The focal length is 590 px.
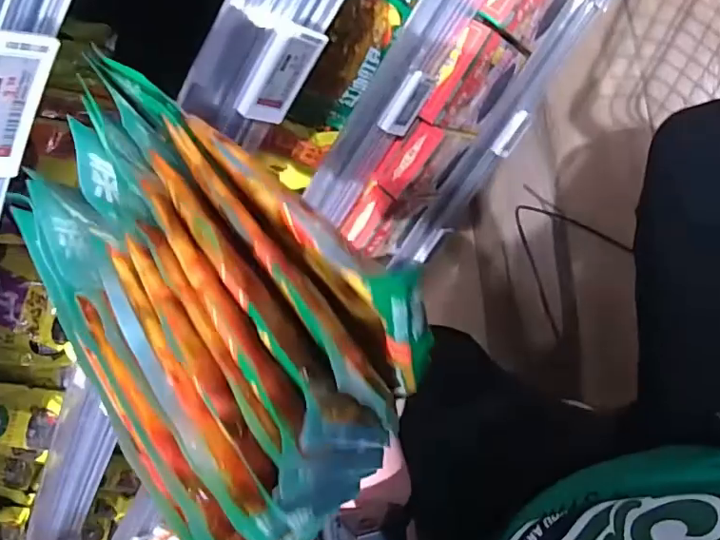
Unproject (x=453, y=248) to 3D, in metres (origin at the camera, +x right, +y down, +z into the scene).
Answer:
(0.146, -0.033, 0.912)

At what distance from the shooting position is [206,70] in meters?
0.36

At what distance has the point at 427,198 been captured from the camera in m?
0.72

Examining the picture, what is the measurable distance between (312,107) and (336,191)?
10.2cm

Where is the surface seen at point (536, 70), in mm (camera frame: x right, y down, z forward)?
(229, -257, 702)

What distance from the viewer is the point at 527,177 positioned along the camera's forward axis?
2.754 ft

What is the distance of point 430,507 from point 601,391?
1.390 feet

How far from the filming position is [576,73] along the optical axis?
77.4cm

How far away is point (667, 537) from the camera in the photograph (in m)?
0.28

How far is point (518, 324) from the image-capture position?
882mm

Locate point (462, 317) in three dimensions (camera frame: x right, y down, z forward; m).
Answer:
(0.163, 0.076, 0.920)

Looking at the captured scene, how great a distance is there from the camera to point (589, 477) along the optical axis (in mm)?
396

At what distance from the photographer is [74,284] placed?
221 mm

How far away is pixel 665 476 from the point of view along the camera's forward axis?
35.2 centimetres
